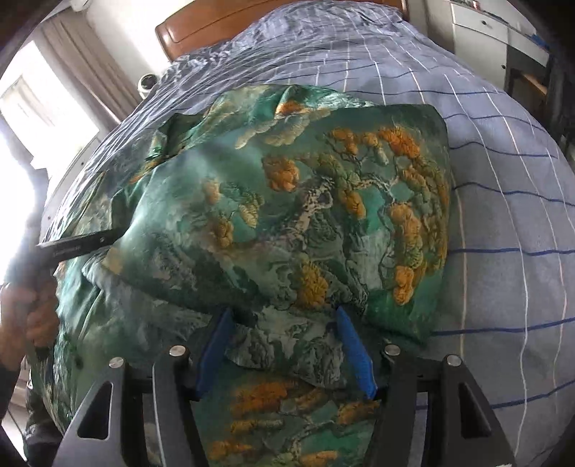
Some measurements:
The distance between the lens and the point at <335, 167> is 11.5 cm.
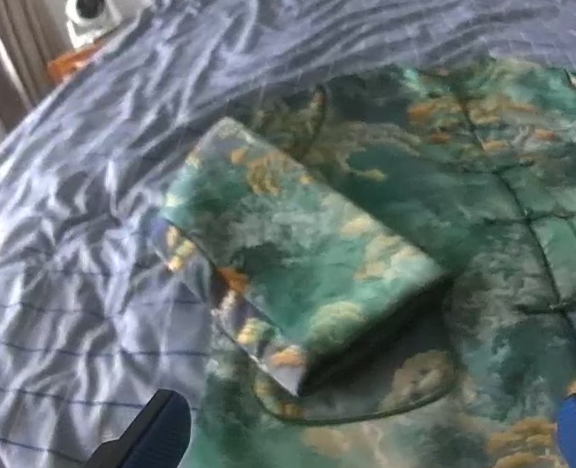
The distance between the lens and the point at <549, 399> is 24.5 cm.
